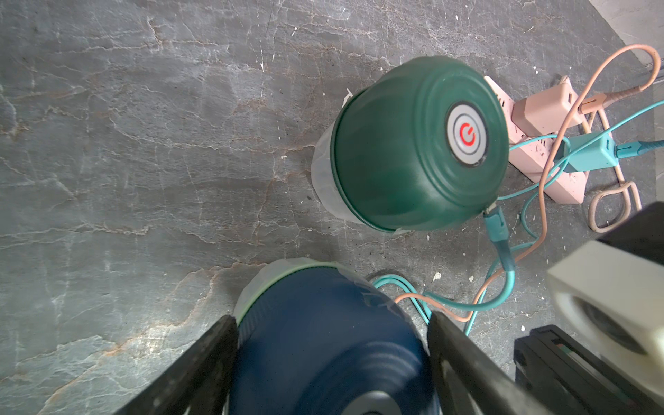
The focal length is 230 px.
How big is the gap between the gripper tips and the pink power strip, in metres? Digits only.
=> 0.312
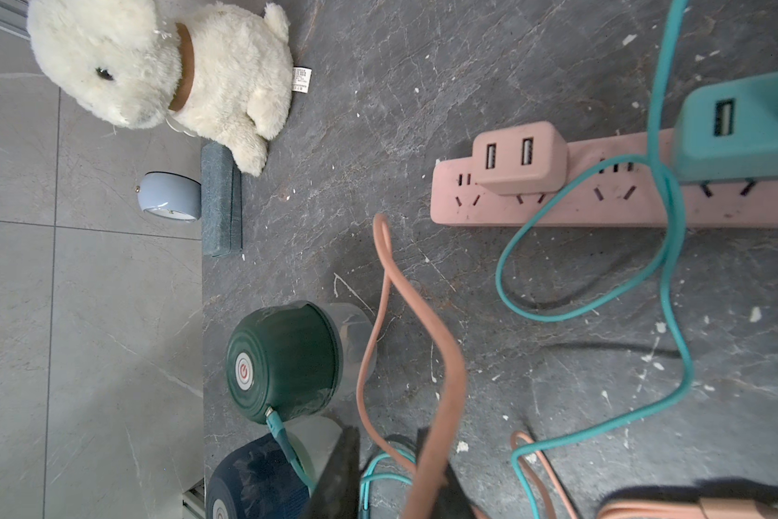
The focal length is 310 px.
How big is the gap between the gripper tips and the teal adapter, in metres? Digits only.
=> 0.158
